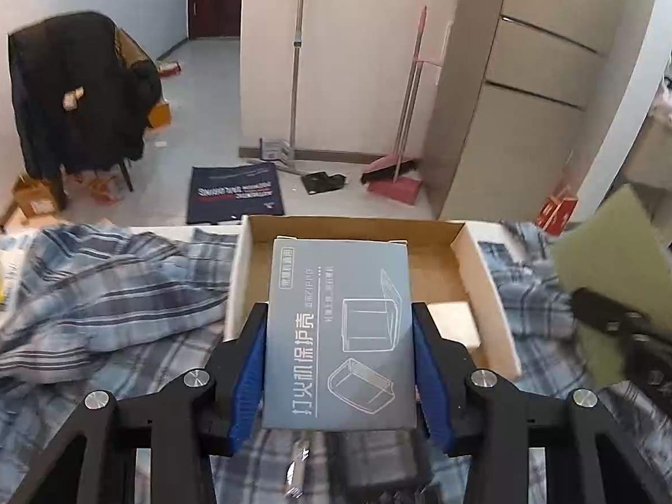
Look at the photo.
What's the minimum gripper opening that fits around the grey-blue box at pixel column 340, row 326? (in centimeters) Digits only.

4.4

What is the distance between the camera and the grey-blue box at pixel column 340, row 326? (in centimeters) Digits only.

10.2

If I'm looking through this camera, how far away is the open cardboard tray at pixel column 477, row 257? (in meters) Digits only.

0.342

